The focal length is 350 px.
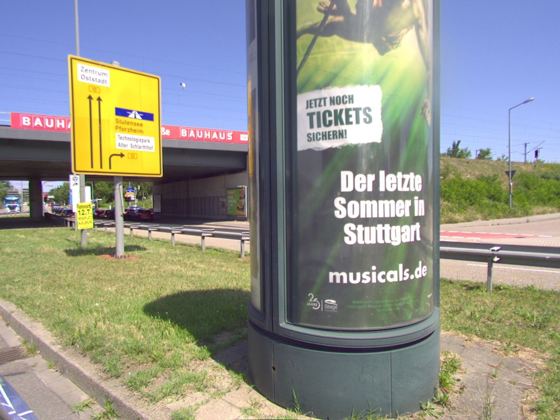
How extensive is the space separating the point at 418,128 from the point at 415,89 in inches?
9.6

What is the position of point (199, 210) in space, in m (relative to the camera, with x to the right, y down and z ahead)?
(-9.39, 0.07, 40.59)

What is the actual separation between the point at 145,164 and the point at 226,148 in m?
19.7

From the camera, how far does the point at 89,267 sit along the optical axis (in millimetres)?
8204

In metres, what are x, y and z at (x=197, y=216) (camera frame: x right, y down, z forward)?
(-9.76, 0.72, 41.16)

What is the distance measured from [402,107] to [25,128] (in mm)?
27777

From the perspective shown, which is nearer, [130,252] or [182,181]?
[130,252]

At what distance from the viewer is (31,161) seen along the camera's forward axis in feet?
81.1

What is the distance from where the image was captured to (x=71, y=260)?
9.15 m

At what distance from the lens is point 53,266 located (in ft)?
26.2

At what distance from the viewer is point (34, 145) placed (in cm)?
2498

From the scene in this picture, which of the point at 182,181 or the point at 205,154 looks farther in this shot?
the point at 182,181

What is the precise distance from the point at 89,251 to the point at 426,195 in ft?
37.7

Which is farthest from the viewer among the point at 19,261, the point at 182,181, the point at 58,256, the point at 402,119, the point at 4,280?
the point at 182,181

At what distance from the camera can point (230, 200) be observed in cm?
3425

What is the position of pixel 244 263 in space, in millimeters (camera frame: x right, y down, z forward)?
(-908, 1315, 8890)

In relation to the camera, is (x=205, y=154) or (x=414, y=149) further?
(x=205, y=154)

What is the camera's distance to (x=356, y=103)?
2.13 metres

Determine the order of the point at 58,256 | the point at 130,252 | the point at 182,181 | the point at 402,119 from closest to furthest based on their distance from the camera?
the point at 402,119
the point at 58,256
the point at 130,252
the point at 182,181

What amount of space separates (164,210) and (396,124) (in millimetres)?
51514

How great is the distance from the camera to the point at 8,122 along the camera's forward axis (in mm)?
22592

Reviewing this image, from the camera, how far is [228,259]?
9.55 m

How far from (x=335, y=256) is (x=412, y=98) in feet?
30.8
